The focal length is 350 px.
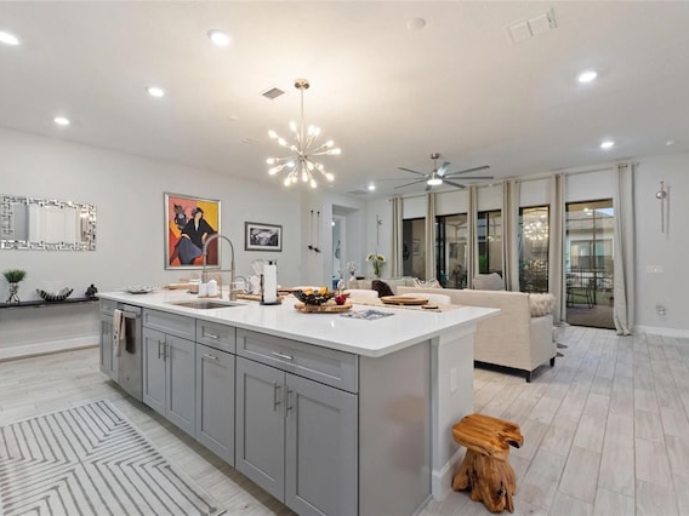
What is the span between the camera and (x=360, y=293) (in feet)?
10.2

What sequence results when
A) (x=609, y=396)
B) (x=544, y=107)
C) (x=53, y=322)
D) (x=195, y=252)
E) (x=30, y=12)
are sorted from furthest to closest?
1. (x=195, y=252)
2. (x=53, y=322)
3. (x=544, y=107)
4. (x=609, y=396)
5. (x=30, y=12)

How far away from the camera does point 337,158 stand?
568cm

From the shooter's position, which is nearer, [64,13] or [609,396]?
[64,13]

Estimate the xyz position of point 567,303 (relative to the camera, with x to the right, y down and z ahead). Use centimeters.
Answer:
(427, 87, 661)

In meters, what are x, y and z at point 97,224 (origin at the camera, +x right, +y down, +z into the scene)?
(-3.60, -0.49, 5.06)

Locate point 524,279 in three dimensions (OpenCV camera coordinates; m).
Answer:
(3.67, 0.43, 7.02)

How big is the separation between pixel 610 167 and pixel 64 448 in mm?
7997

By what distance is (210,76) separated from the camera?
3.09 metres

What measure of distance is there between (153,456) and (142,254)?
4.02 m

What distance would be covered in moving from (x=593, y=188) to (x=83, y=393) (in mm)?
8006

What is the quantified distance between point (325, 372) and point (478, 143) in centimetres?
452

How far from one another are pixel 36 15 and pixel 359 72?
7.57 ft

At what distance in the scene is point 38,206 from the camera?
458 centimetres

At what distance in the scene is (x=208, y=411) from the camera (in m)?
2.11

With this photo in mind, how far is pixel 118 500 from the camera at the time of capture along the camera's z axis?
184 cm

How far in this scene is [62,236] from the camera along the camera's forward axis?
4750 millimetres

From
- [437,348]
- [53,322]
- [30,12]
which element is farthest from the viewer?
[53,322]

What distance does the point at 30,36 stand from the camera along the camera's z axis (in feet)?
8.39

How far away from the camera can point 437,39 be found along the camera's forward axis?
101 inches

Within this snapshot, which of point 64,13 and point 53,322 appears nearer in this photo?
point 64,13

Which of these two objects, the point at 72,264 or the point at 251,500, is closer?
the point at 251,500

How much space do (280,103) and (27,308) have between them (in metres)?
4.10
